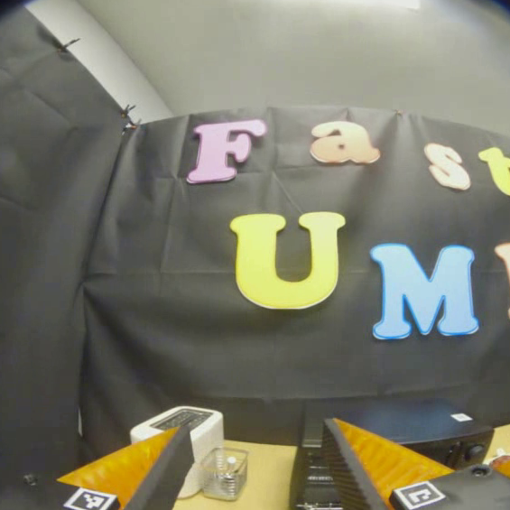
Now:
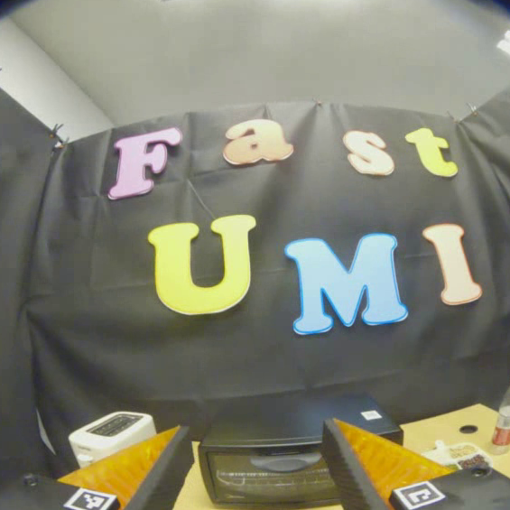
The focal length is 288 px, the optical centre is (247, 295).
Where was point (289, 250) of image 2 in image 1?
[375, 253]
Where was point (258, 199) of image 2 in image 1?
[345, 199]
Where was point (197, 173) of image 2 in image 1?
[282, 167]
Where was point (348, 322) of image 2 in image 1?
[425, 331]
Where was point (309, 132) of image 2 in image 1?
[392, 139]
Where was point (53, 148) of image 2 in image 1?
[124, 128]
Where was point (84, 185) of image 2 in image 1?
[160, 166]
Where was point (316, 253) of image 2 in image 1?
[400, 258]
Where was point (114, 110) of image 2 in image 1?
[177, 102]
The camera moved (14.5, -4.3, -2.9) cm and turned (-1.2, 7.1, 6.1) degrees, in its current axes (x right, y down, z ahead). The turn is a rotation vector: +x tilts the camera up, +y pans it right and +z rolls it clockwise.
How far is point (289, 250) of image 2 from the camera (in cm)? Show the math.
In image 1: (375, 253)
Lens distortion: too large to triangulate
Depth by eye ≈ 90.3 cm
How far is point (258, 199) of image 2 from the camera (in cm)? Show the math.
In image 1: (345, 199)
Lens distortion: too large to triangulate
Depth by eye ≈ 95.1 cm
